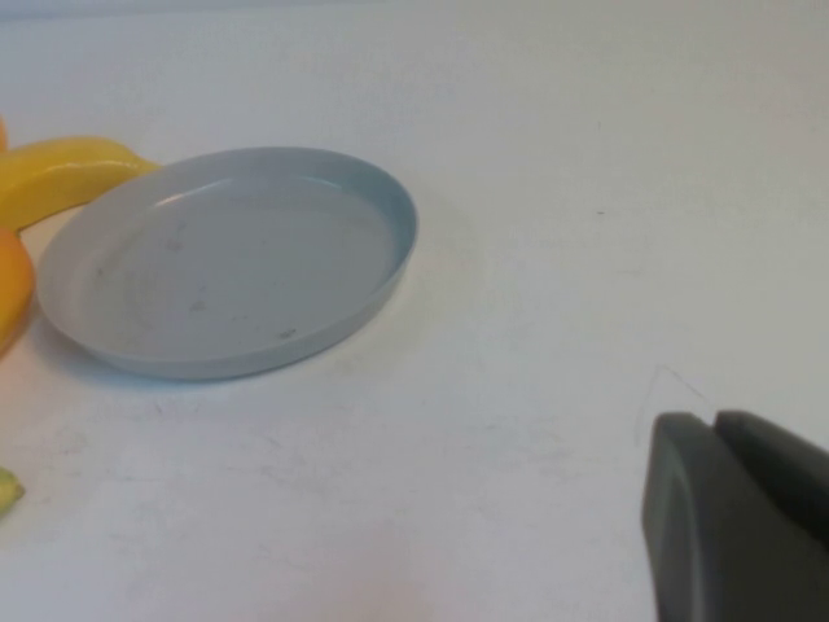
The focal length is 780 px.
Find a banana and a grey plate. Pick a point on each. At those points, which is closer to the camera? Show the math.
Banana: pixel (65, 175), depth ≈ 46.7 cm
Grey plate: pixel (235, 259), depth ≈ 42.3 cm
Depths: 42.3 < 46.7
Closer: grey plate
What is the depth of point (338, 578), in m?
0.270
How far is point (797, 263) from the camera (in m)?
0.398
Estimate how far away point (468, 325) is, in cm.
37.3
